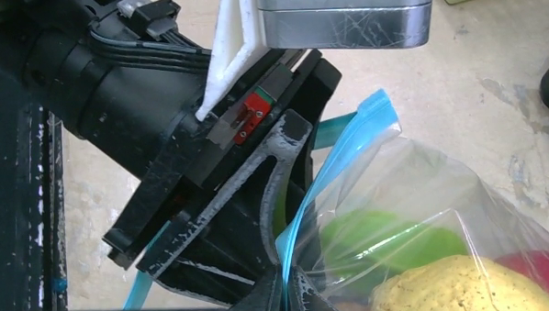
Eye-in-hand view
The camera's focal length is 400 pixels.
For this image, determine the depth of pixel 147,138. 14.1 centimetres.
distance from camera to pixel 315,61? The depth is 15.6 centimetres.
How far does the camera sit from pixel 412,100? Somewhere near 33.8 centimetres.
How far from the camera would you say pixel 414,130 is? Depth: 32.5 centimetres.
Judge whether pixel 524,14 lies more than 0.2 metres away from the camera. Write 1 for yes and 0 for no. 1
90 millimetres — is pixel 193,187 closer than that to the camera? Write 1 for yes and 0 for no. 0
